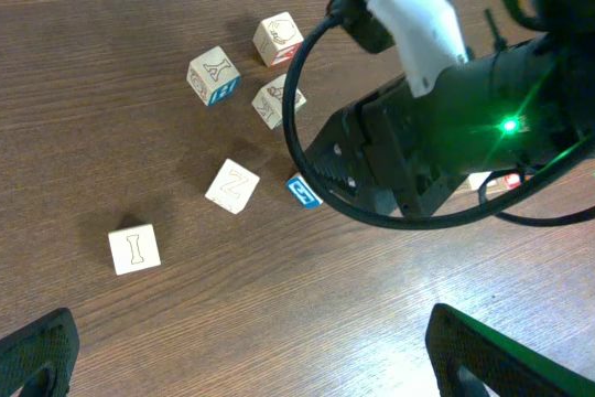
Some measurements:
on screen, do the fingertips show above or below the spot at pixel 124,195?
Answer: In the picture, the fingertips are below the spot at pixel 124,195.
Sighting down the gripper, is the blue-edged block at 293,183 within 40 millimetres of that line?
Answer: No.
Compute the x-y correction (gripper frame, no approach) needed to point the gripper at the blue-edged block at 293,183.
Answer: In the gripper frame, pointing the fingers straight at the blue-edged block at 293,183 calls for a shift of 34 millimetres to the right and 51 millimetres down.
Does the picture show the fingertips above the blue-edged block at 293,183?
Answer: No.
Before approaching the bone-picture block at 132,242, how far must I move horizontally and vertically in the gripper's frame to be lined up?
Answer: To line the gripper up with the bone-picture block at 132,242 in its own frame, it should move 84 millimetres to the left and 64 millimetres down.
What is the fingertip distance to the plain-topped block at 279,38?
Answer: I estimate 277 millimetres.
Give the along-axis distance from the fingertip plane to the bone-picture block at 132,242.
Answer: 140 millimetres ahead.
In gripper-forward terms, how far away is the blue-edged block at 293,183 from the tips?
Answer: 210 millimetres.
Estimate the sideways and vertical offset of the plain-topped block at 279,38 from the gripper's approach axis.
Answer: You'd move 22 millimetres to the right and 62 millimetres up.
